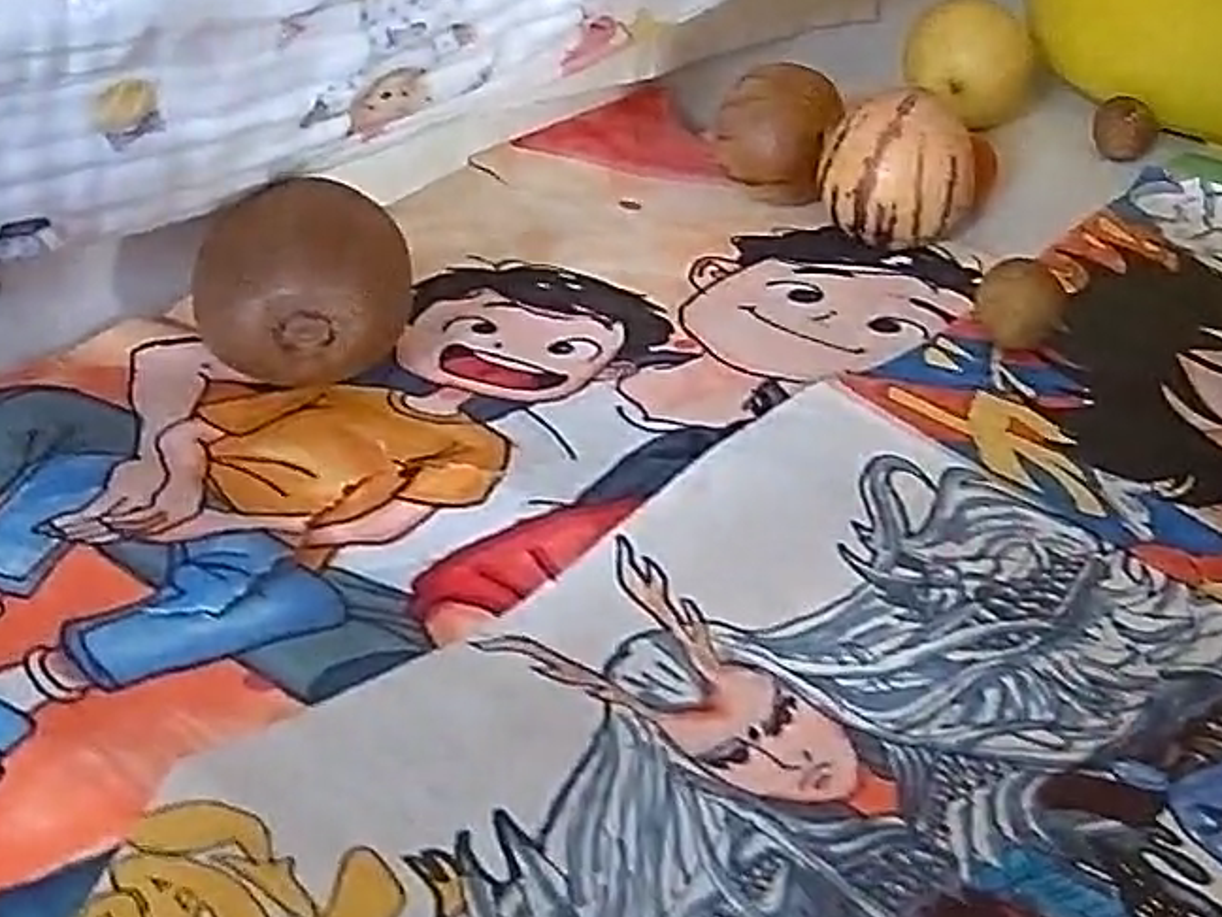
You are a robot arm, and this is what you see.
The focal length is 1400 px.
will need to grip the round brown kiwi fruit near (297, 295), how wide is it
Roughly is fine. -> Measured across, the round brown kiwi fruit near (297, 295) comes to 55 millimetres.
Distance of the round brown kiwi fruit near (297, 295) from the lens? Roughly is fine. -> The round brown kiwi fruit near (297, 295) lies at roughly 326 millimetres from the camera.
